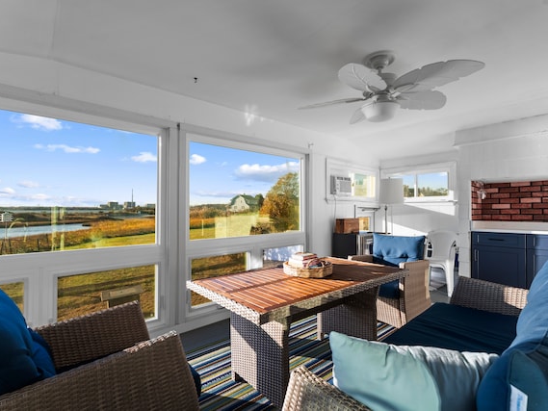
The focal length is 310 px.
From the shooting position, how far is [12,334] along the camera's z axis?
0.96 metres

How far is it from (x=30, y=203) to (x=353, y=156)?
14.1ft

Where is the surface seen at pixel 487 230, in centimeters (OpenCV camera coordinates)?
(282, 33, 393)

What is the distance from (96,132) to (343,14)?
2.20m

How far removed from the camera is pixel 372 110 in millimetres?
2292

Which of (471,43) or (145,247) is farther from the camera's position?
(145,247)

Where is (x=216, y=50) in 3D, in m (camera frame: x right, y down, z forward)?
(-0.41, -1.11, 2.22)

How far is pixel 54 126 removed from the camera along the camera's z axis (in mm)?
2520

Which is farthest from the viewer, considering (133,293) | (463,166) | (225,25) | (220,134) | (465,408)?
(463,166)

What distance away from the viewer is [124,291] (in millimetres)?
2752

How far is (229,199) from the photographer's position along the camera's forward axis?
3578 millimetres

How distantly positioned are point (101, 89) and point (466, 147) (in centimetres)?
439

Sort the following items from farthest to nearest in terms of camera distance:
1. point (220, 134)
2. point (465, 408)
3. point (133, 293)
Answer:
point (220, 134)
point (133, 293)
point (465, 408)

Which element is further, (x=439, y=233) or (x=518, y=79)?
(x=439, y=233)

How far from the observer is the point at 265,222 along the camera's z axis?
12.8 ft

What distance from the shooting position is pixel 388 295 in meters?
2.80

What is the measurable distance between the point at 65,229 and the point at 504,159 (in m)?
4.88

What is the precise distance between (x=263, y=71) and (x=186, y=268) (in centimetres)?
198

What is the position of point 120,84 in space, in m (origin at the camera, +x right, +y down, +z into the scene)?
(-1.32, -1.05, 2.71)

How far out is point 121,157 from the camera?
286 centimetres

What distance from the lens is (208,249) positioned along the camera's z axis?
330cm

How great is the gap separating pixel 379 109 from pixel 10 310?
234 cm
